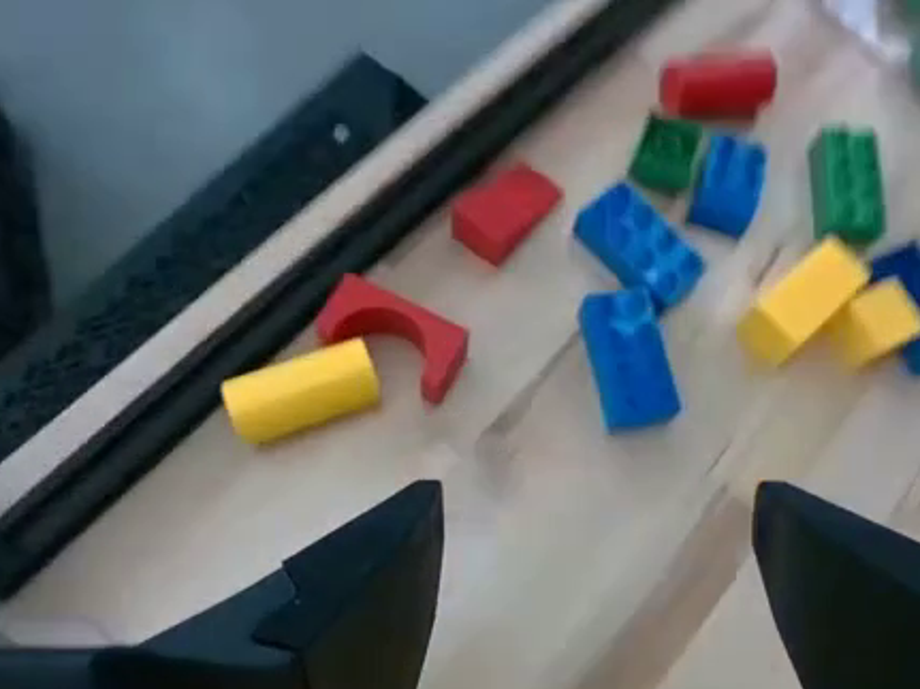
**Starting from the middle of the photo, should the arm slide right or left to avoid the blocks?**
left

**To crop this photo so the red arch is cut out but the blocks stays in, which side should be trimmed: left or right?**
left

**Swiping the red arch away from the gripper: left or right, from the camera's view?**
left

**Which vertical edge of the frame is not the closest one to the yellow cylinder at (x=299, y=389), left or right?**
right

